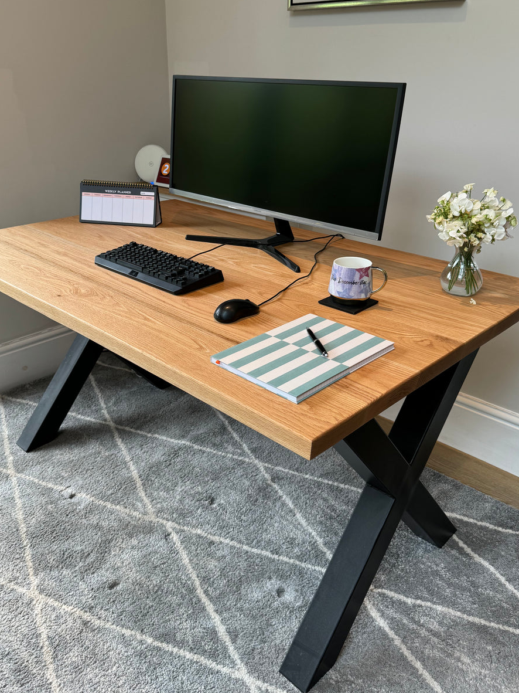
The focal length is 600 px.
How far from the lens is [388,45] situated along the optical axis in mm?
1820

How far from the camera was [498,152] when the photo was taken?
1714 millimetres

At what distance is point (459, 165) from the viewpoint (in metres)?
1.81

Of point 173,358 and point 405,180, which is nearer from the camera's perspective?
point 173,358

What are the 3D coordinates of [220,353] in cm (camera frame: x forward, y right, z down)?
(112, -7, 1)

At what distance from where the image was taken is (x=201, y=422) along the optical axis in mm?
2154

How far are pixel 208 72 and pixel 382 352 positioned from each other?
1.70 meters

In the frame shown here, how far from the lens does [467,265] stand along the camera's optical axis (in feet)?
4.59

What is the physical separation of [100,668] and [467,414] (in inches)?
52.6

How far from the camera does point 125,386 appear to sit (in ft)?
7.78

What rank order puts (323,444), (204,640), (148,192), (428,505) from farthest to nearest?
(148,192), (428,505), (204,640), (323,444)

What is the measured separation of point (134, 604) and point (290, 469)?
0.67m

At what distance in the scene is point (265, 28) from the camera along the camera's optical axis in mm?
2103

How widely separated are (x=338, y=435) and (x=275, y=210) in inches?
34.9

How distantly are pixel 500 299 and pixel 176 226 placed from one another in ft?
3.40

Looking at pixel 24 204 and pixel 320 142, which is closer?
pixel 320 142

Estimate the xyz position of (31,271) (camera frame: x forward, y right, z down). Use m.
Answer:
(1.54, -0.60, -0.20)

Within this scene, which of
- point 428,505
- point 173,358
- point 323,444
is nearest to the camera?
point 323,444

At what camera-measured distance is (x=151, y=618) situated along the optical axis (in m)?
1.42

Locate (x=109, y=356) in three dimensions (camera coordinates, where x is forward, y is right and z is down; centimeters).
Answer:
(263, -66, 4)

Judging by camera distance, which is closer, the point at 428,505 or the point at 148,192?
the point at 428,505

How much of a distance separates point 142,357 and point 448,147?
1.22 m

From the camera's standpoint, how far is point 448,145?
1812mm
